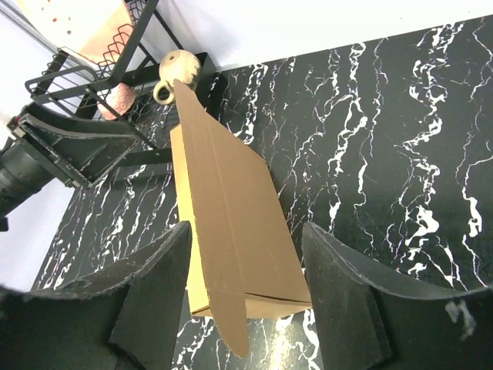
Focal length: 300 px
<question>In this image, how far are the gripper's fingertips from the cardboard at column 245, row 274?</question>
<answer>164 millimetres</answer>
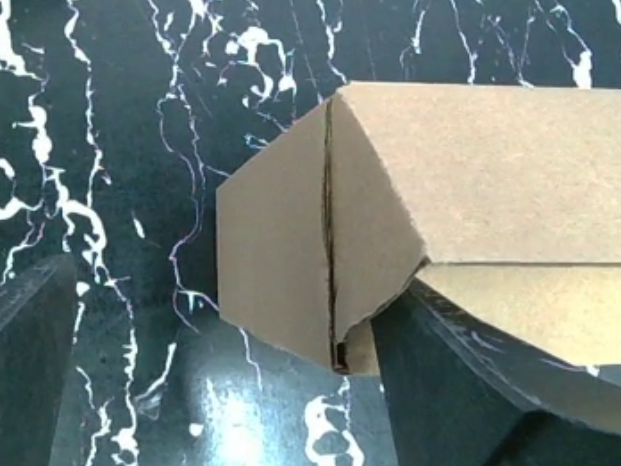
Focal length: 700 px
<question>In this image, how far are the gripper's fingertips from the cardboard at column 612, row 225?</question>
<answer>75 millimetres</answer>
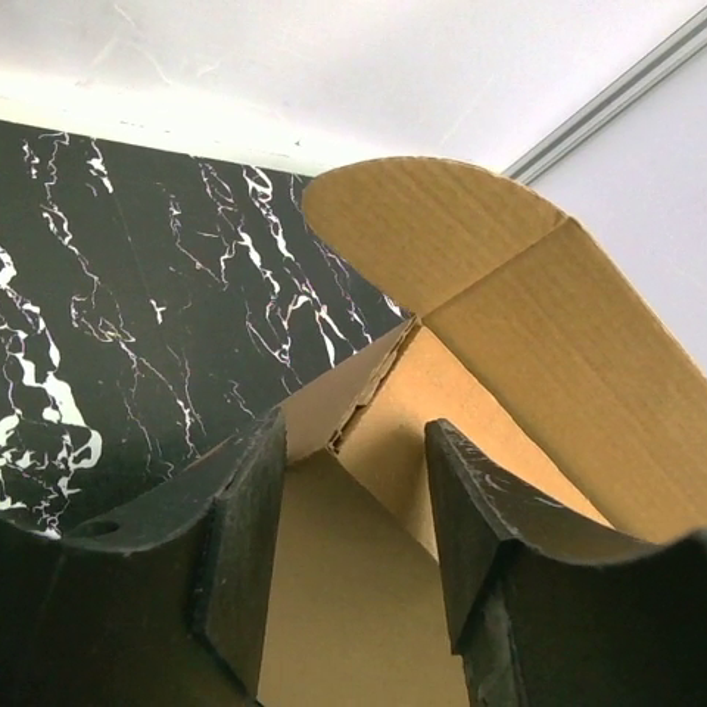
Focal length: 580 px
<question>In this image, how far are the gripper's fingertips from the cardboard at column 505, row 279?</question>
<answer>56 millimetres</answer>
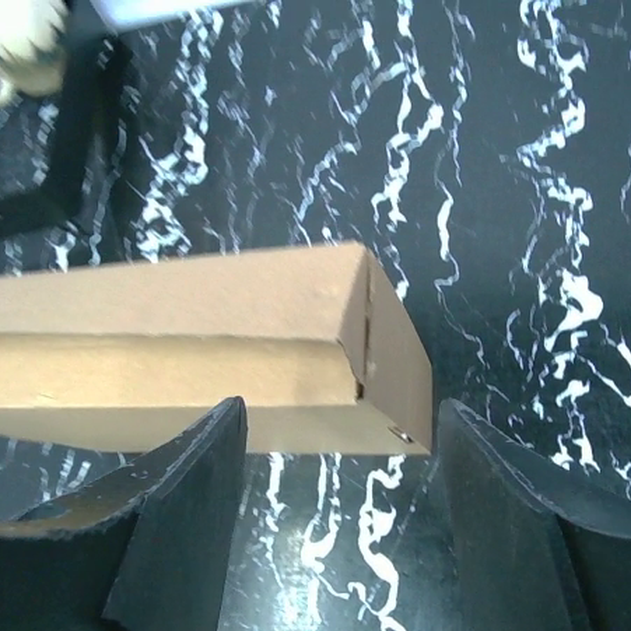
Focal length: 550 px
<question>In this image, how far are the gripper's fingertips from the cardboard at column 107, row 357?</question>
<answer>135 millimetres</answer>
